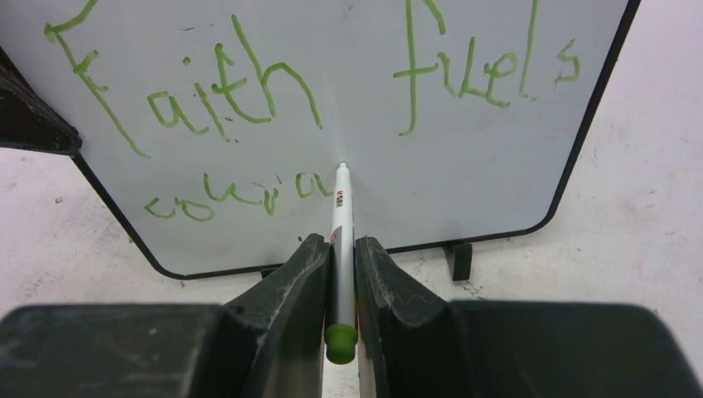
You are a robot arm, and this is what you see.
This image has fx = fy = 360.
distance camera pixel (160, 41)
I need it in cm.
About 16.5 cm
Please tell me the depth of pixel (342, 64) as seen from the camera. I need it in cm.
About 17.7 cm
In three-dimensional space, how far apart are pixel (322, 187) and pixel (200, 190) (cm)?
About 7.6 cm
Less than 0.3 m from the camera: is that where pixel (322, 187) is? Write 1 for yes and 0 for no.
1
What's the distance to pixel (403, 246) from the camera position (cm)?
About 26.6 cm
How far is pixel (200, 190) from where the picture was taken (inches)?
About 8.7 in
